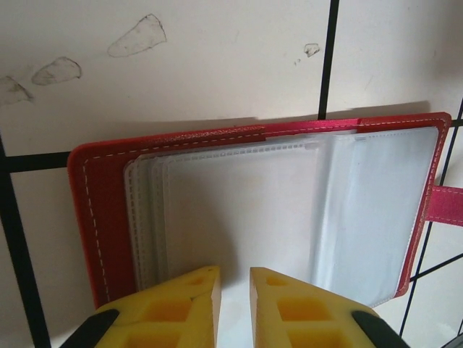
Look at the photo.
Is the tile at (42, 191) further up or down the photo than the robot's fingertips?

Up.

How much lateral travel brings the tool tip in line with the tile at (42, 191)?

Left 1.9 in.

